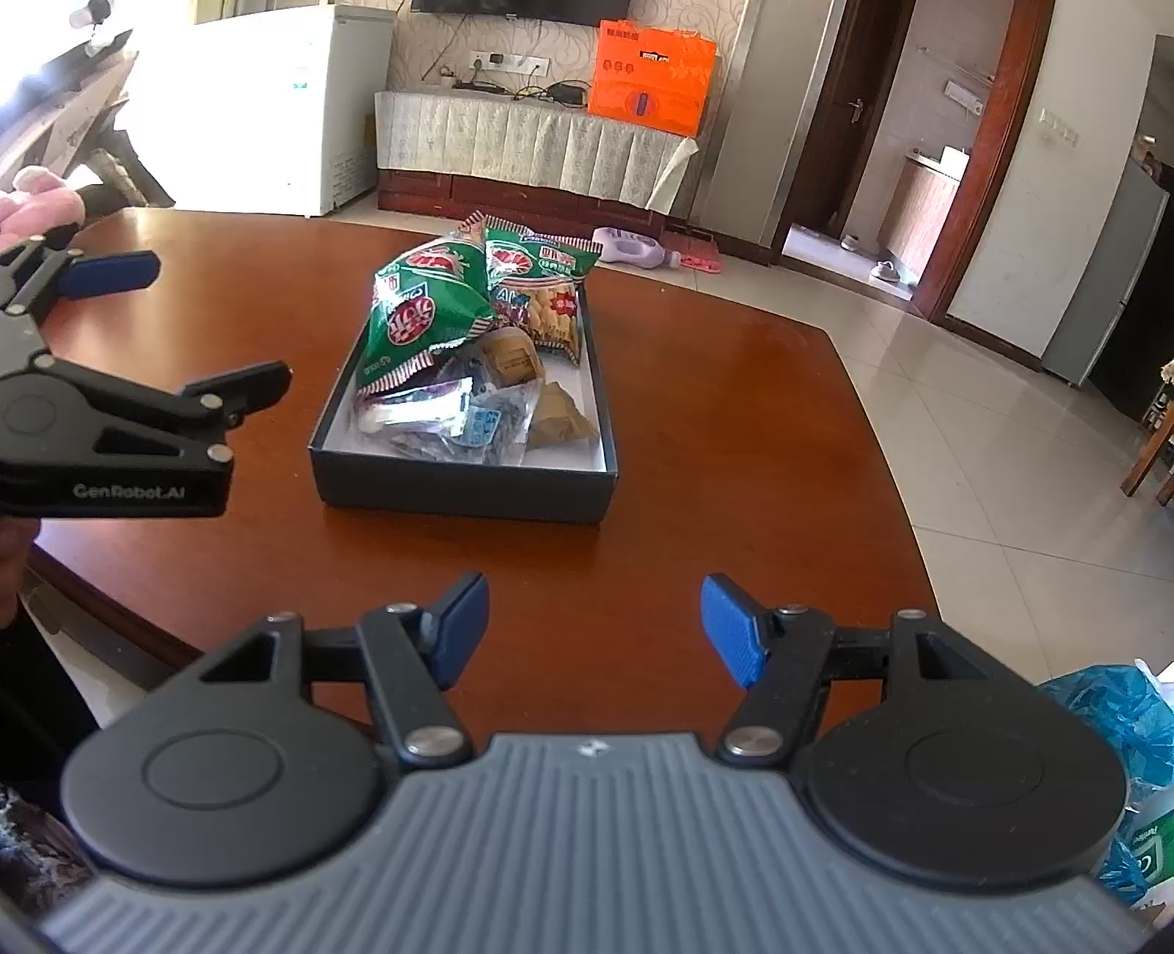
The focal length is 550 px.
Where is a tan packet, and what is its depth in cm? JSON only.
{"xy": [556, 422], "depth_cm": 33.8}
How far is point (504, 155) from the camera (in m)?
1.79
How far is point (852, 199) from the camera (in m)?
3.07
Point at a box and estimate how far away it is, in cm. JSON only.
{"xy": [650, 78], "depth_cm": 155.0}
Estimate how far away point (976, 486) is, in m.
1.32
